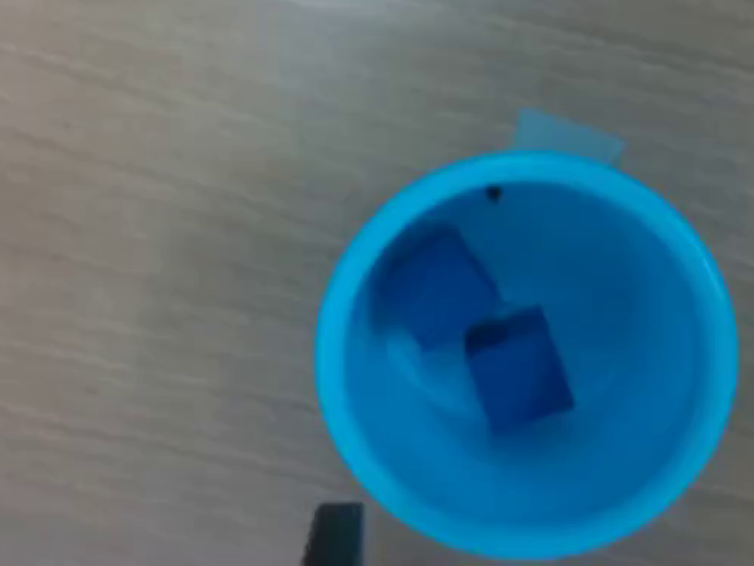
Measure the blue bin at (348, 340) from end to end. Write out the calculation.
Actual size ≈ 9.9 cm
Endpoints: (368, 493), (682, 219)
Size in the image = √((682 - 368)² + (493 - 219)²) = 417 px
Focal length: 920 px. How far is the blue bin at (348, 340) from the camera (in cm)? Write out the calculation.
Depth = focal length · actual size / size in the image = 920 · 9.9 / 417 = 21.8 cm
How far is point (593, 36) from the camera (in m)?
0.279
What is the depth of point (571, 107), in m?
0.283
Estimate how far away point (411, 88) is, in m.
0.283
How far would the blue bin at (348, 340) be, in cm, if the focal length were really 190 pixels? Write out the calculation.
Depth = focal length · actual size / size in the image = 190 · 9.9 / 417 = 4.5 cm
